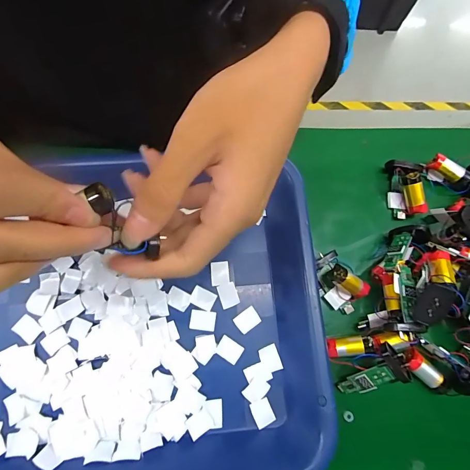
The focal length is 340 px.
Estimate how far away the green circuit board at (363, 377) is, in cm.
25.8
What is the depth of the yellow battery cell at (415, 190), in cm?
29.9
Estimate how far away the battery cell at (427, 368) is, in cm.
26.7
